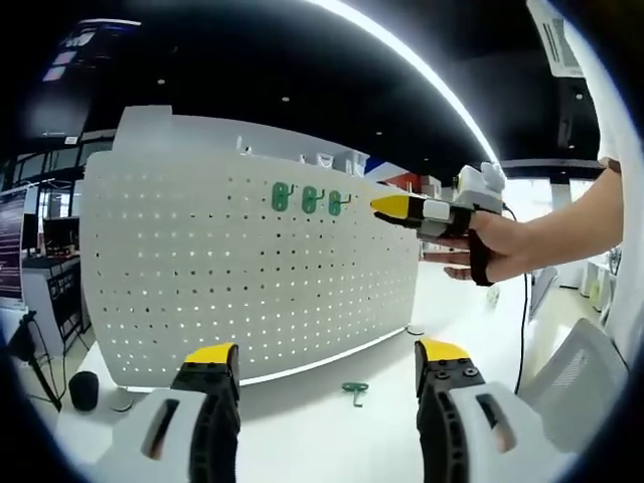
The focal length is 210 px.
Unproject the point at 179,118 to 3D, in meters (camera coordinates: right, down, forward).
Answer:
(-1.933, -1.693, 1.950)

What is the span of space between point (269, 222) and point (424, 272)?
4.664ft

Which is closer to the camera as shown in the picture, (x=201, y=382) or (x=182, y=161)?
(x=201, y=382)

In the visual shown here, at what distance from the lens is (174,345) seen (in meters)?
0.230

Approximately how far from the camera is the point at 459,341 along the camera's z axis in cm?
43.4

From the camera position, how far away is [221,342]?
274 mm

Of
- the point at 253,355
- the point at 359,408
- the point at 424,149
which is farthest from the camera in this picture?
the point at 424,149

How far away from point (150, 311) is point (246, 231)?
7.36 inches

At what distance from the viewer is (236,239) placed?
0.280 m

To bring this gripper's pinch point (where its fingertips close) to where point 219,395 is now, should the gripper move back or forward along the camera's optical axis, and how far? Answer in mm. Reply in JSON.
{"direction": "back", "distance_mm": 64}

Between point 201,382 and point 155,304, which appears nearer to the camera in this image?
point 201,382

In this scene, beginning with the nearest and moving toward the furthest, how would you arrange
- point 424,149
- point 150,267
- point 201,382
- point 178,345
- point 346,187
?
point 201,382
point 150,267
point 178,345
point 346,187
point 424,149

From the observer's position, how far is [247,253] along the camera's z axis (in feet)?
0.951

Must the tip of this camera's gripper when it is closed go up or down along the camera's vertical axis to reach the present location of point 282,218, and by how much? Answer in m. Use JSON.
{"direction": "up", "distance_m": 0.091}

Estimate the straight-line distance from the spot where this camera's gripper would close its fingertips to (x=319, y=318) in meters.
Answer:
0.261

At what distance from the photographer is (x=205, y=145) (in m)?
2.241

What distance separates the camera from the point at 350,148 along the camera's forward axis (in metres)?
3.535

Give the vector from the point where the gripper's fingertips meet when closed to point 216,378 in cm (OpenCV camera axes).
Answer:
(-4.4, 0.7, -5.4)

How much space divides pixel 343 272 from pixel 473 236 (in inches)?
9.29

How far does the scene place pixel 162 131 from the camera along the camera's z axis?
181.7 centimetres

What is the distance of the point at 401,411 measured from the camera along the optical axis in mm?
238

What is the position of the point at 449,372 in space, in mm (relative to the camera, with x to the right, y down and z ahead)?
(54, 55, 69)

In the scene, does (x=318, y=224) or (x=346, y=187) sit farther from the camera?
(x=346, y=187)

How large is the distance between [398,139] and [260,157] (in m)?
3.680

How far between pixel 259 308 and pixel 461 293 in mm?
951

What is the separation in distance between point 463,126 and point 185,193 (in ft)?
12.715

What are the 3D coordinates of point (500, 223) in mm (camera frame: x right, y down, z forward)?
(212, -26, 191)
